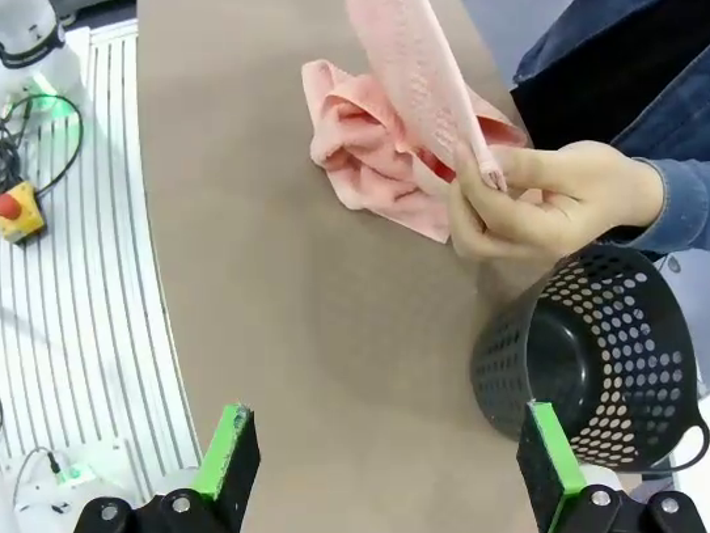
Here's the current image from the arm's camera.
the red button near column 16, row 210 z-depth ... 24.6 inches
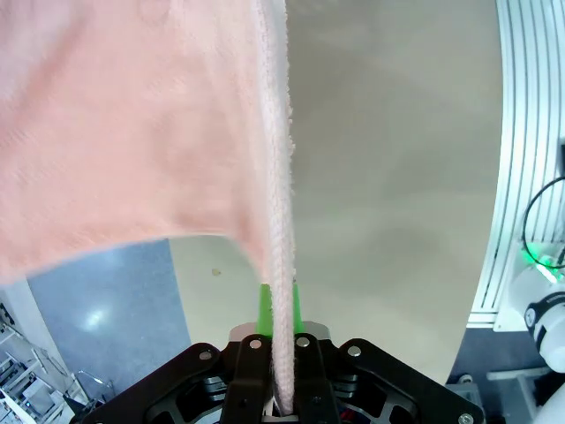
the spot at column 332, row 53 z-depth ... 17.1 inches
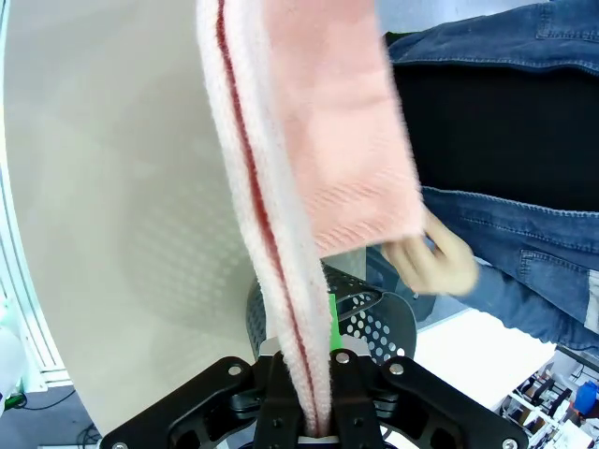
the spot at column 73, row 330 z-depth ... 18.1 inches
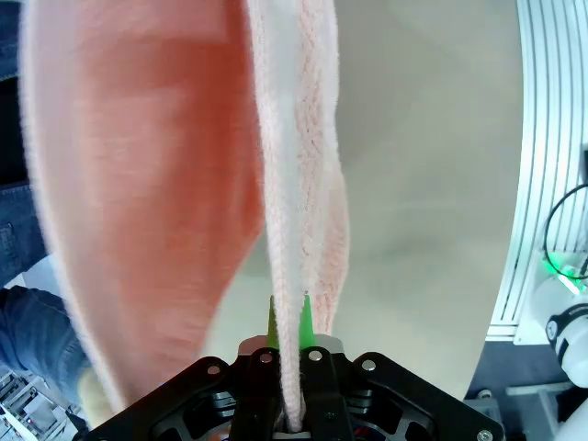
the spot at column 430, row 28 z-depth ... 15.3 inches
